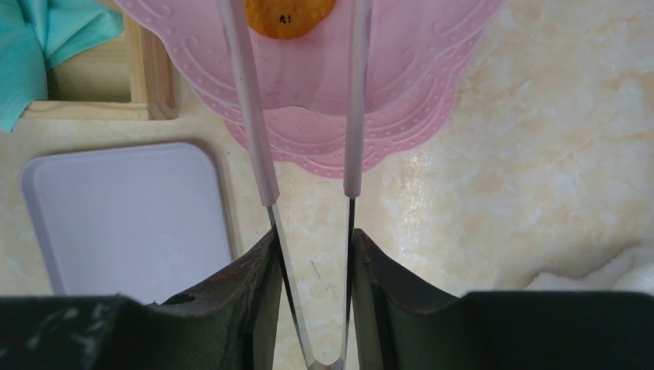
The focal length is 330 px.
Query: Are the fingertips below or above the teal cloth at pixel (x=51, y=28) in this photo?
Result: The fingertips appear below the teal cloth at pixel (x=51, y=28) in the photo.
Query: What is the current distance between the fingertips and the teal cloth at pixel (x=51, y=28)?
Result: Right now, the teal cloth is 13.7 in from the gripper tips.
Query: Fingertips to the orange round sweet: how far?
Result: The orange round sweet sits 3.4 in from the gripper's fingertips.
